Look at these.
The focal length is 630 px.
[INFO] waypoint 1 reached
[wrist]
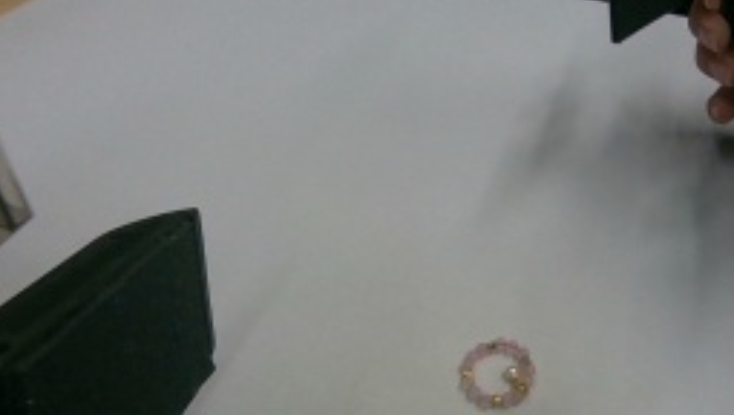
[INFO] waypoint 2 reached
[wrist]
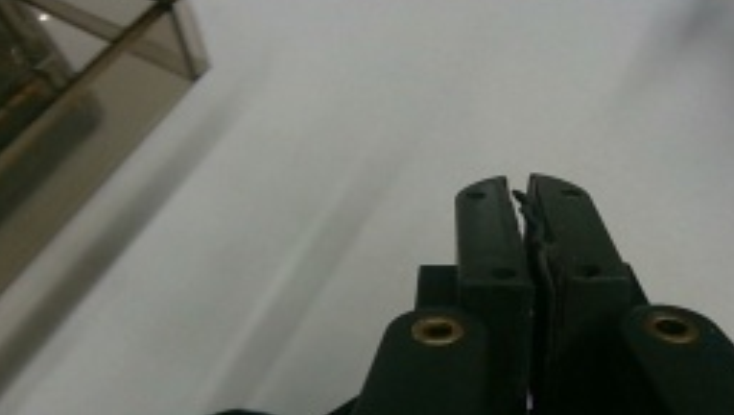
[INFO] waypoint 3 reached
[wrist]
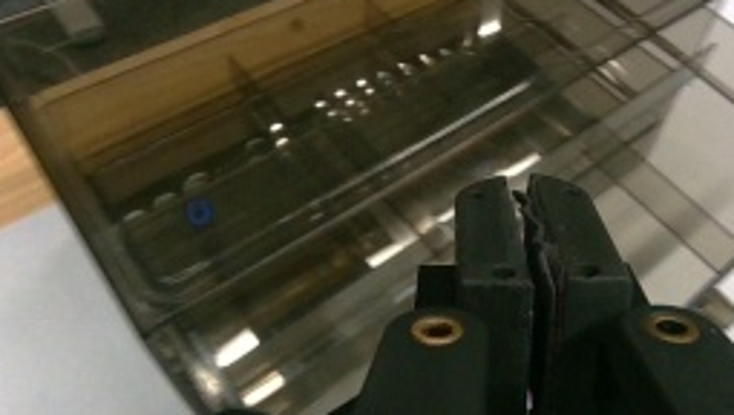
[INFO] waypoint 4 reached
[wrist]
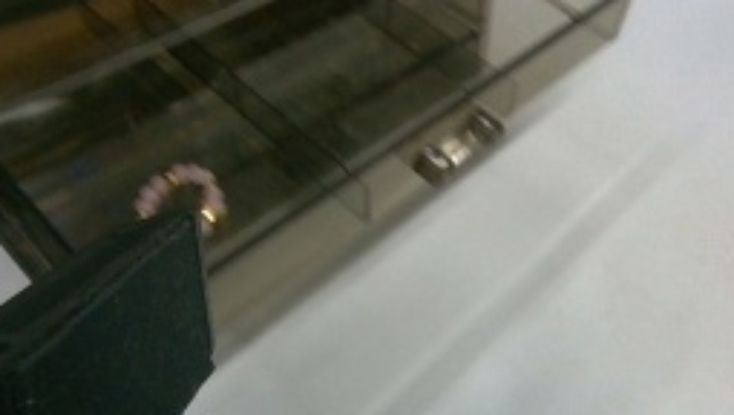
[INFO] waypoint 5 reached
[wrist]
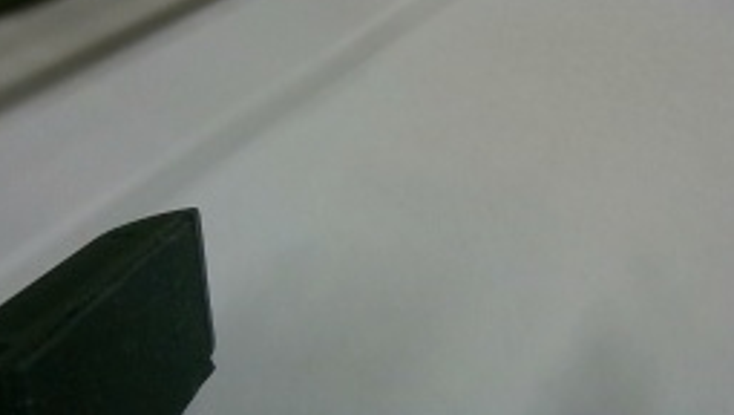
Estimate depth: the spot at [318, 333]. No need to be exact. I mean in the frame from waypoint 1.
Depth: 236 mm.
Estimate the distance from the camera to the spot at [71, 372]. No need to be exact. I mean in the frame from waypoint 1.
The spot at [71, 372] sits about 65 mm away.
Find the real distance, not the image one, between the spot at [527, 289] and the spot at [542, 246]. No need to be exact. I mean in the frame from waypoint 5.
Roughly 17 mm.
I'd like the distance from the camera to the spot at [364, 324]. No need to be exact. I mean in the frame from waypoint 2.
Looks like 211 mm.
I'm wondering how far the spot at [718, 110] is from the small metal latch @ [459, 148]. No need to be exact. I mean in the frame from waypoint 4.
~214 mm
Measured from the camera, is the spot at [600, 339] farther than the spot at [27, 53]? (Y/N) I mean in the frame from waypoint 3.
N
